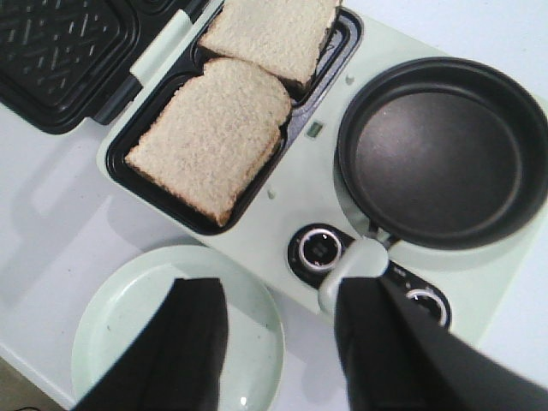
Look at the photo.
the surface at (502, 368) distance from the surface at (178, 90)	35 cm
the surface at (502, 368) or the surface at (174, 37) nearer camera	The surface at (502, 368)
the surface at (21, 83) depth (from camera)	32 cm
